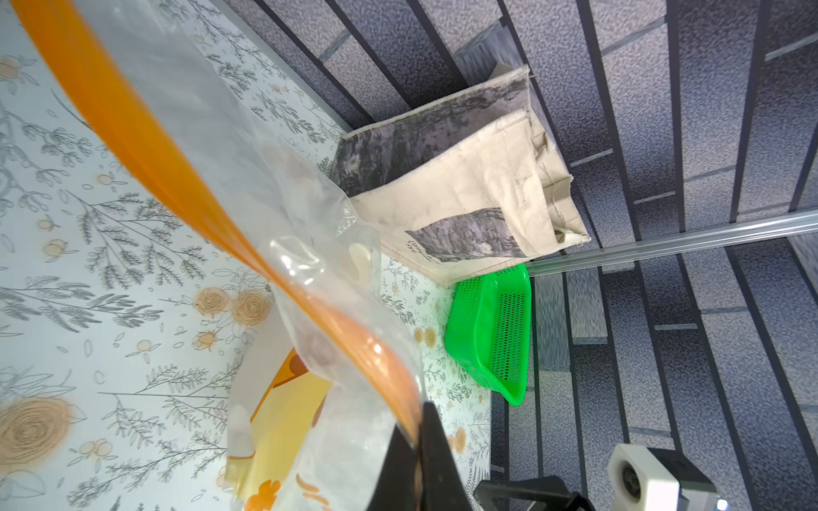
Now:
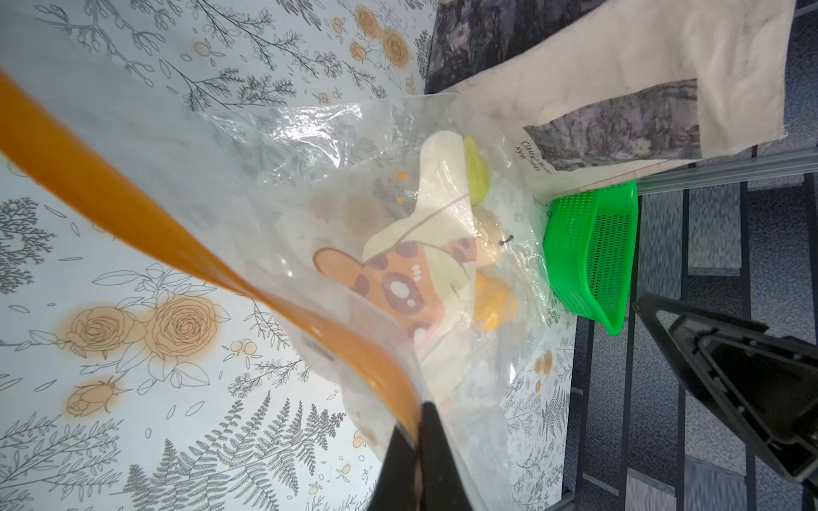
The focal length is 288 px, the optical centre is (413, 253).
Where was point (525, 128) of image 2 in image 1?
[406, 232]
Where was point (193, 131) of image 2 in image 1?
[82, 244]
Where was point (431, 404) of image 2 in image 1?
on the gripper
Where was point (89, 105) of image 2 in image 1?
out of view
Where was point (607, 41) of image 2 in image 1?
[442, 180]
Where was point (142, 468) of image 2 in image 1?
out of view
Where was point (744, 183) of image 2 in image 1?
[599, 267]
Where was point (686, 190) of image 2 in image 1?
[564, 273]
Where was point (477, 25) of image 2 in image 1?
[365, 157]
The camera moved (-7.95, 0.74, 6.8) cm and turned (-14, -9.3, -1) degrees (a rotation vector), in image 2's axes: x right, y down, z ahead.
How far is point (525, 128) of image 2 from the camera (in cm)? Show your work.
Same point in image 1: (406, 232)
Lens distortion: small
Corrected for the turn = (406, 232) rotated by (14, 9.3, 1) degrees = (455, 158)
Disparity in x = 455 − 525 = -70 px
Pixels from centre = 455 − 413 = 42 px
Depth = (focal length × move right − pixels from centre × move ahead) / disparity = (288 × (-7.95) − 42 × 6.8) / (-70) = (-2289.6 − 285.6) / (-70) = -2575.2 / (-70) = 36.8 cm
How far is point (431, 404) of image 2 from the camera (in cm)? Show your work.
Same point in image 1: it moves with the camera, so can't triangulate
Depth by eye ≈ 9.2 cm
